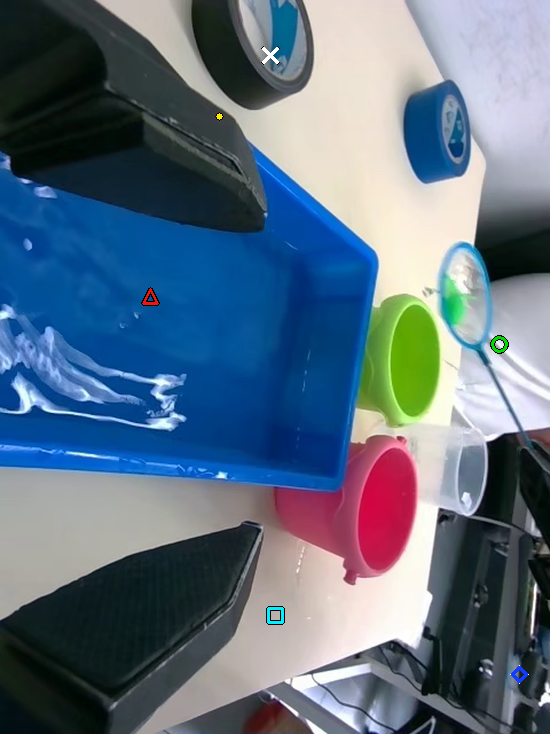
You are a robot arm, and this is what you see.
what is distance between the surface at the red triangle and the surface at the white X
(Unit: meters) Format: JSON {"value_m": 0.225}
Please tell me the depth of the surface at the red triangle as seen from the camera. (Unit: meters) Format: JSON {"value_m": 0.275}
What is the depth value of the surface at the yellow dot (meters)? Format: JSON {"value_m": 0.067}
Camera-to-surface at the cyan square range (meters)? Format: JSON {"value_m": 0.396}
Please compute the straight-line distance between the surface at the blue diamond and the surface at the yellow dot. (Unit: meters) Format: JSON {"value_m": 1.339}
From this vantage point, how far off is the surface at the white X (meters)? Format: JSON {"value_m": 0.352}
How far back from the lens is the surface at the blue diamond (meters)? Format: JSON {"value_m": 1.021}
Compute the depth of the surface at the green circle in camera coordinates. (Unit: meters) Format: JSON {"value_m": 0.939}
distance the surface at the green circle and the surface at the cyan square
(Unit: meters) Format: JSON {"value_m": 0.761}
